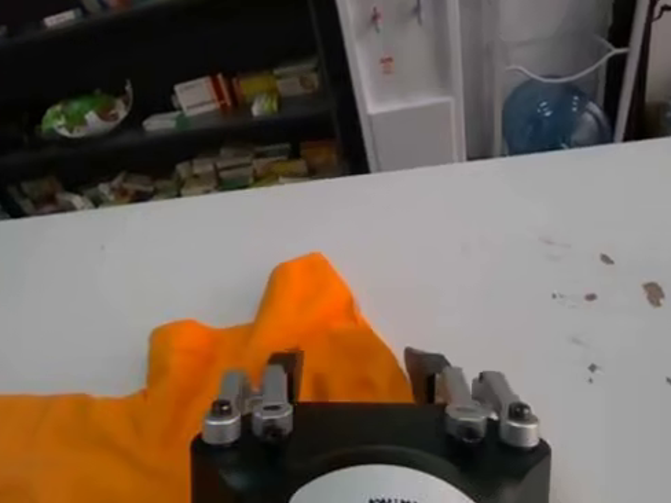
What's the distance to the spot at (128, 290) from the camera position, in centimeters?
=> About 33.8 centimeters.
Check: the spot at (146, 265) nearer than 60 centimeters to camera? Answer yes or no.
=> yes
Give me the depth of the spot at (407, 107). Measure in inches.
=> Maybe 50.5 inches.
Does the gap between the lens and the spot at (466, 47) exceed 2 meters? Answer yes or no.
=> no
